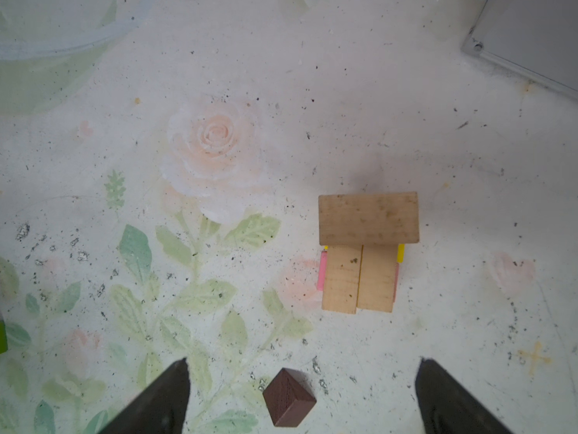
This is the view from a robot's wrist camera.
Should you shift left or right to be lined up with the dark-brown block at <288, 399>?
Left.
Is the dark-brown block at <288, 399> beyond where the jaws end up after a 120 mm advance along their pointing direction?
No.
